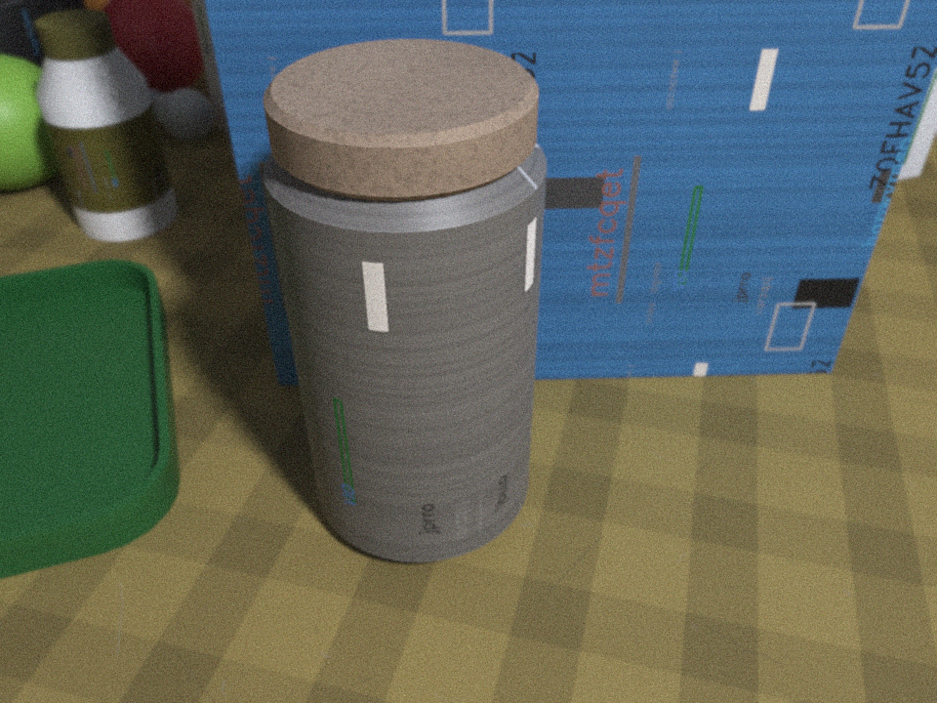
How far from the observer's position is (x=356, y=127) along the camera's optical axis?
0.563 feet

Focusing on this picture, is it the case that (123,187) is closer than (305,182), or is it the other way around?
(305,182)

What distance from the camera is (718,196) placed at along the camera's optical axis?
273mm

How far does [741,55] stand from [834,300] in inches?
4.03

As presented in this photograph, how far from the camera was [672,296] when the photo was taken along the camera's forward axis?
0.976 feet

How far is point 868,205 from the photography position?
277 millimetres

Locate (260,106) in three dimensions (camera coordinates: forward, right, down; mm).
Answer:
(250, -62, -73)

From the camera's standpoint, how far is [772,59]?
0.806 ft

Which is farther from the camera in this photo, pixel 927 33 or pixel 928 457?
pixel 928 457

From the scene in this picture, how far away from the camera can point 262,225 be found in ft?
0.902

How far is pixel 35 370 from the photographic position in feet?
1.057

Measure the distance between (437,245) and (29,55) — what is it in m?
0.412

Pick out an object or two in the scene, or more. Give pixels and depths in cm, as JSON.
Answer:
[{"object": "bulb", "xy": [183, 112], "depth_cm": 47.3}, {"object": "ball", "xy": [158, 41], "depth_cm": 50.2}]

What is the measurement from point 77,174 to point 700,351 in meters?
0.288

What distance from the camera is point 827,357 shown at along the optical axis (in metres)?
0.317

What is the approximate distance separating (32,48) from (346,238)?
0.401 m

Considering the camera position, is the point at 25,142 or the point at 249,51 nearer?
the point at 249,51

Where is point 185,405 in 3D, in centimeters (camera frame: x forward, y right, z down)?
(31.0, -10.5, 2.0)
